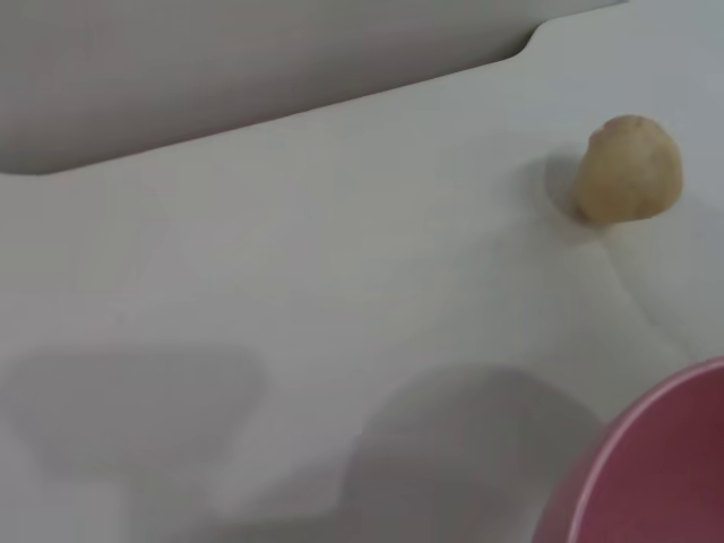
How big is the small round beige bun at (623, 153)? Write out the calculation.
True size ≈ 5.9 cm
Edges: (618, 116), (633, 219)
Size in the image = √((633 − 618)² + (219 − 116)²) = 104 px
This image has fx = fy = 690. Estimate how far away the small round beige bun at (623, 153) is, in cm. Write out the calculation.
Depth = focal length × true size ÷ size in the image = 690 × 5.9 ÷ 104 = 39.1 cm
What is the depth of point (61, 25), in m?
0.307
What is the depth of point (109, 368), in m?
0.301
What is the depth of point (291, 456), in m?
0.299
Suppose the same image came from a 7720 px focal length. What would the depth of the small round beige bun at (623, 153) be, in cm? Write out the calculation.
Depth = focal length × true size ÷ size in the image = 7720 × 5.9 ÷ 104 = 438.0 cm
